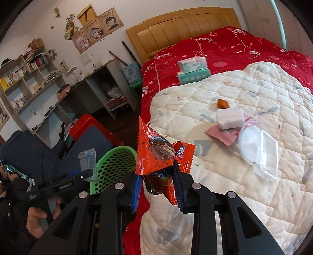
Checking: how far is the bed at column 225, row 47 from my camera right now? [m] 0.839 m
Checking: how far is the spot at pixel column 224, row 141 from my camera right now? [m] 0.204 m
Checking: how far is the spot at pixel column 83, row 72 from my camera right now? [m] 1.566 m
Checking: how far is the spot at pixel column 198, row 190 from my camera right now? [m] 0.069 m
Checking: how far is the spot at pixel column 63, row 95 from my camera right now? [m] 1.548 m
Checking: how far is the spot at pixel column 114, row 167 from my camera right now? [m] 0.552 m
